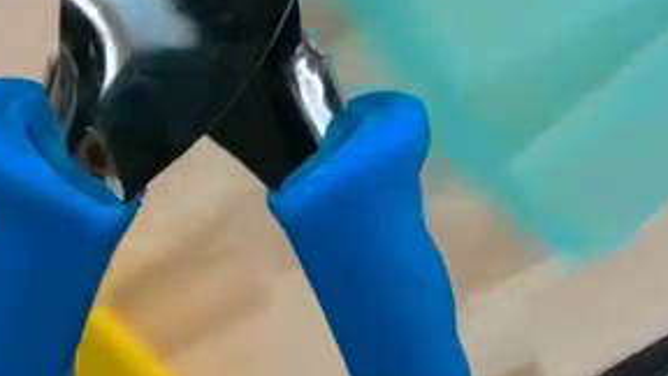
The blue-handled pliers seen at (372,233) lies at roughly 8 cm from the camera.
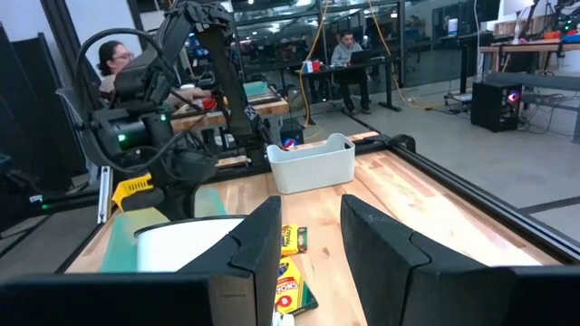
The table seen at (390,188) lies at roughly 62 cm from the camera.
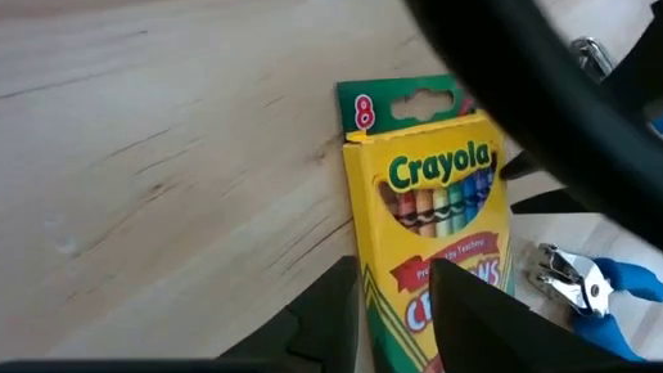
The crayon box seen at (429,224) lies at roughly 14 cm from the camera.
